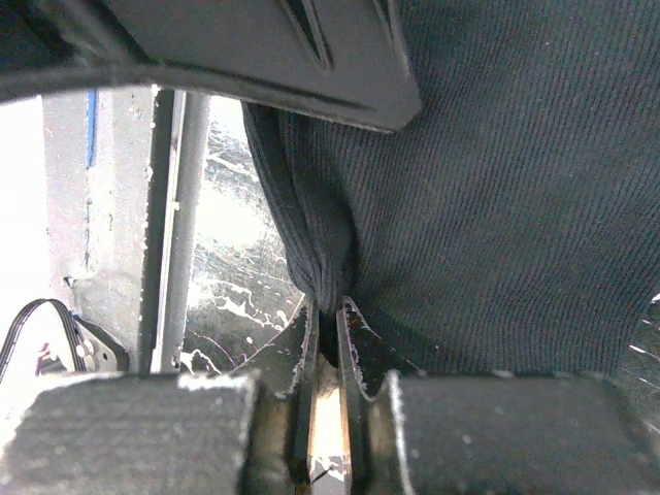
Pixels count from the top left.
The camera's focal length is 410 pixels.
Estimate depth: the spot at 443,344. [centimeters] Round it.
The spot at 443,344 sits about 15 cm away.

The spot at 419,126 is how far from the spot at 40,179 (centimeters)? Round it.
Roughly 31 cm.

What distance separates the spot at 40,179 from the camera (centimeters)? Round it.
Maybe 31 cm.

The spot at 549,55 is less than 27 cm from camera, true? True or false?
true

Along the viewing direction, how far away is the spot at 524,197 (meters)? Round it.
That's 0.13 m.

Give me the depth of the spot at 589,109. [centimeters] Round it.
About 12 cm from the camera.

